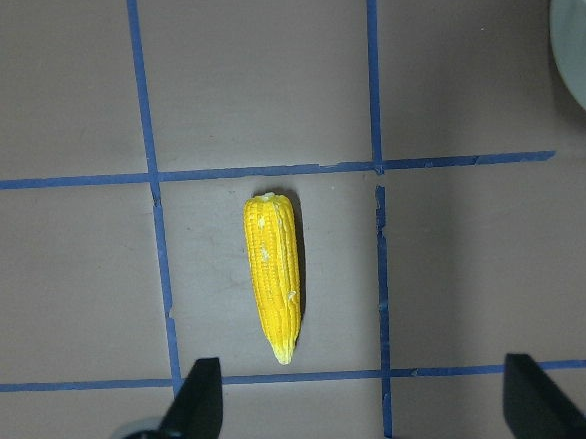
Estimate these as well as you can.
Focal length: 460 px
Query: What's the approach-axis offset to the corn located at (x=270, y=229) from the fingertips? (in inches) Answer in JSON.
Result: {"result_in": 11.6}
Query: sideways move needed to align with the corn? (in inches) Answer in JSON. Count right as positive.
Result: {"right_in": -2.5}
